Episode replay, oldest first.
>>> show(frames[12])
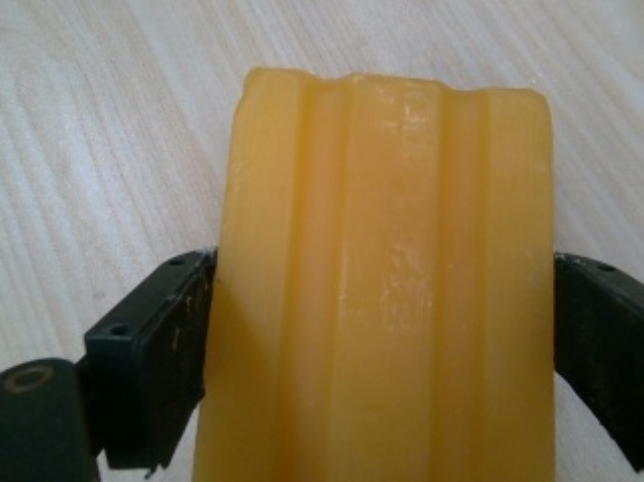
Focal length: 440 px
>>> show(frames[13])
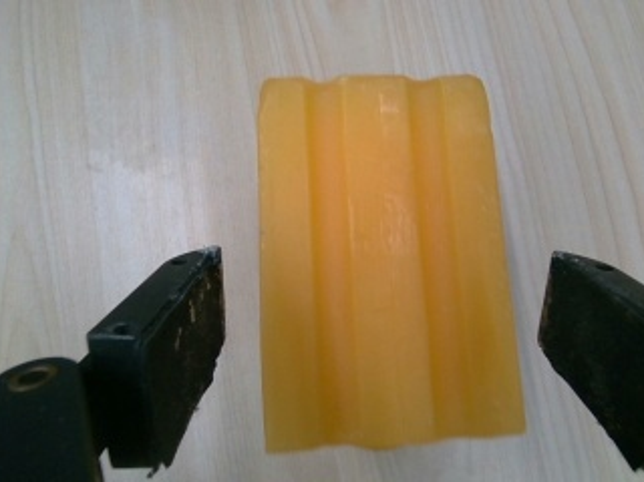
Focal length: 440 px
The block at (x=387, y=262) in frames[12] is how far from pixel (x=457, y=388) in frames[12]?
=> 0.025 meters
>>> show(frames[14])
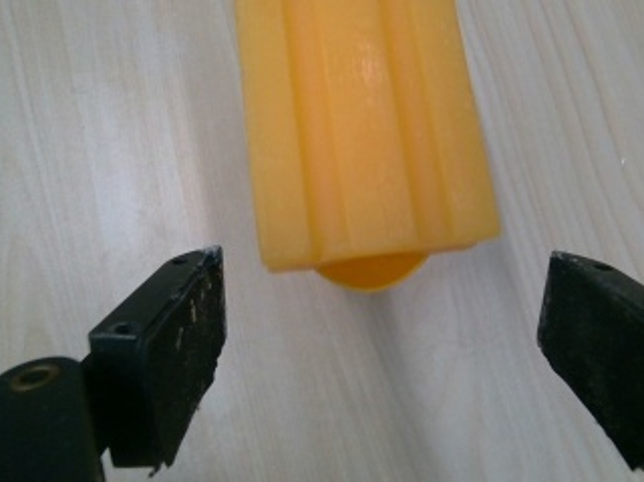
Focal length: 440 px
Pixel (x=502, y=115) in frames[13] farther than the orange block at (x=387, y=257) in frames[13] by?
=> 0.100 meters
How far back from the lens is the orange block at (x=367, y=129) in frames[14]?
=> 0.132 meters
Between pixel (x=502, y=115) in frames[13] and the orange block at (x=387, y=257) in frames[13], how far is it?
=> 0.144 meters
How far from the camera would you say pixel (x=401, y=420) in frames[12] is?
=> 0.074 meters
